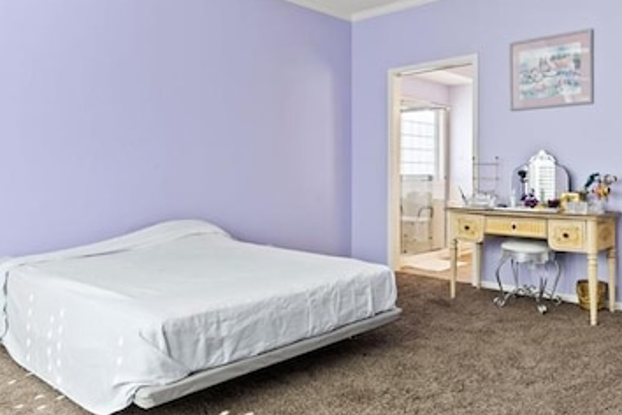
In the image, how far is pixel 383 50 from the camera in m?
5.37

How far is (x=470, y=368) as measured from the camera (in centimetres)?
278

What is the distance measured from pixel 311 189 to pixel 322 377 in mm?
2789

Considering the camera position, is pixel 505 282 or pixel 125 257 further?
pixel 505 282

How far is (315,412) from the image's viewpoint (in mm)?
2376

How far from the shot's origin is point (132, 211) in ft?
13.7

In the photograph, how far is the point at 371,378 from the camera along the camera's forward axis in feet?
8.89

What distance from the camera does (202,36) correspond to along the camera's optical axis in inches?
176

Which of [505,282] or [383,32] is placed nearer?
[505,282]

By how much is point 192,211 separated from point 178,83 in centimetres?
102

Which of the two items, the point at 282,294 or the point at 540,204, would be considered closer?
the point at 282,294

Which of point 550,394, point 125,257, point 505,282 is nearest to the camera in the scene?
point 550,394

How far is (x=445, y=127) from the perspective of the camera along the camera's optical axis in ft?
25.9

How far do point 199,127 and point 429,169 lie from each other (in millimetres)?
4250

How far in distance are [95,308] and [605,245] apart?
126 inches

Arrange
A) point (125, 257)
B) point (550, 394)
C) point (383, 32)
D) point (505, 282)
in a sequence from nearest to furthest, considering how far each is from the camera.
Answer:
point (550, 394)
point (125, 257)
point (505, 282)
point (383, 32)

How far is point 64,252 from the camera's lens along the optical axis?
3.61 meters

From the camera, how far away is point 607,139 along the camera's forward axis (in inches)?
150

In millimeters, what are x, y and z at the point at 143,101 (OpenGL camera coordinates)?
(-1221, 799, -4169)

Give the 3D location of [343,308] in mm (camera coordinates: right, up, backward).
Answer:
(184, -528, -2889)

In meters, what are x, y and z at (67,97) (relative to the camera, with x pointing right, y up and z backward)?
(-1.60, 0.74, -3.82)

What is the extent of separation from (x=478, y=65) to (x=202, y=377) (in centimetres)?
353

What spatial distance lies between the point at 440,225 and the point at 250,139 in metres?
3.46
